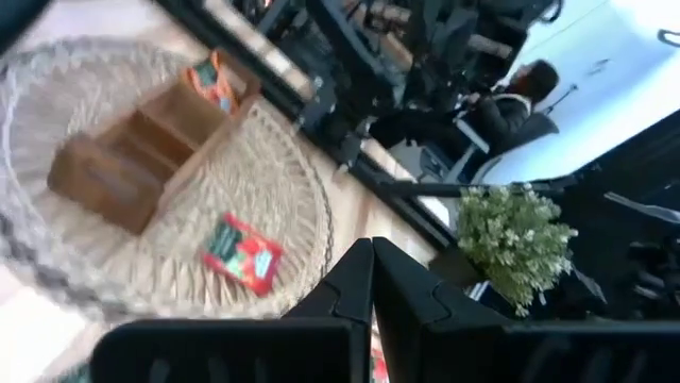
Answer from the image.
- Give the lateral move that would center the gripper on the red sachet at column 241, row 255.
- 0.112 m left.
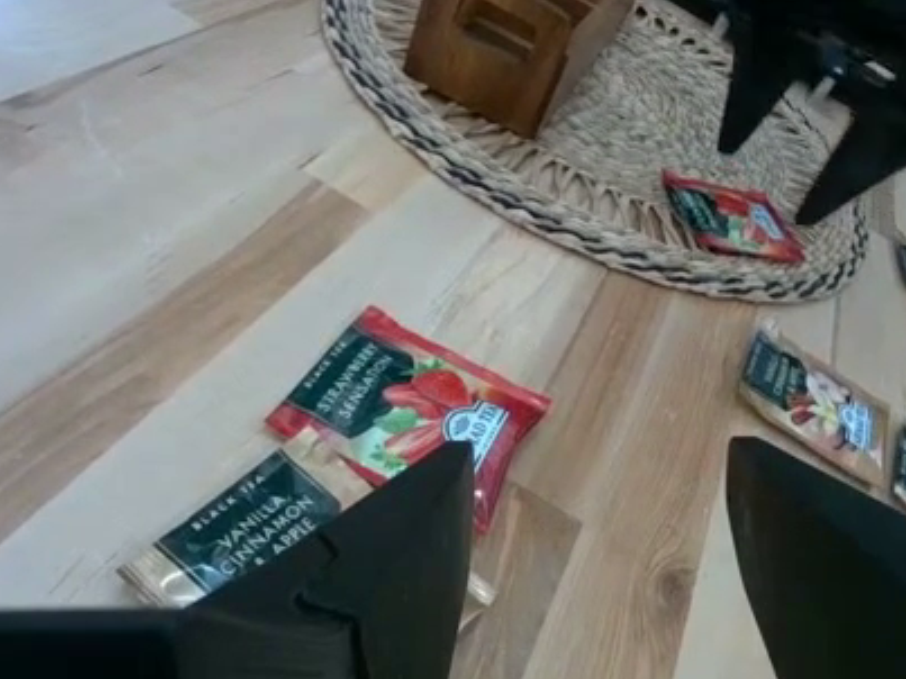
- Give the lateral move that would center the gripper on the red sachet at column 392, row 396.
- 0.061 m left.
